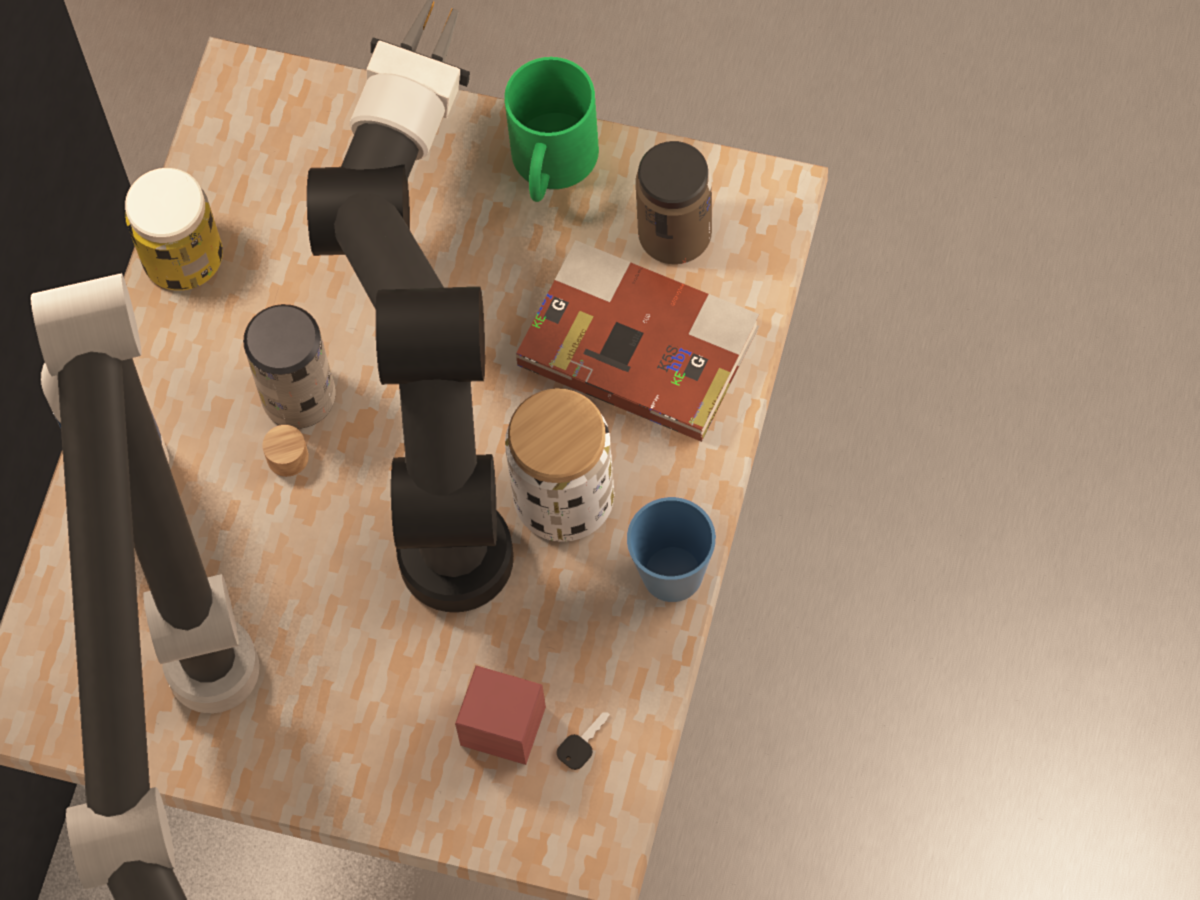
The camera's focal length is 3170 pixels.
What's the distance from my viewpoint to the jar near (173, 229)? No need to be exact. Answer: Approx. 2.8 m
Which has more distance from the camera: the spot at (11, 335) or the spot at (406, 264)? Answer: The spot at (11, 335)
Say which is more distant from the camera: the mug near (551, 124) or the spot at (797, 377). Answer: The spot at (797, 377)
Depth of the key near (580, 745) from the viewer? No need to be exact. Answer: Approx. 2.7 m
